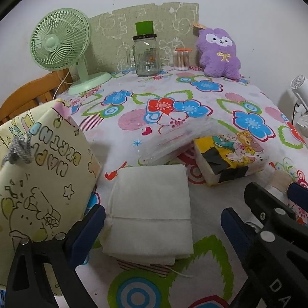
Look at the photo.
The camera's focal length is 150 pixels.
**Question:** which one is more distant the swab jar at column 181, row 59 or point column 164, row 288
**Answer:** swab jar at column 181, row 59

**Question:** which one is more distant the purple plush at column 220, row 52 or point column 192, row 127
**Answer:** purple plush at column 220, row 52

**Question:** which one is more distant point column 85, row 68 or point column 124, row 98
**Answer:** point column 85, row 68

**Question:** which one is more distant point column 115, row 139 or point column 179, row 87
**Answer:** point column 179, row 87

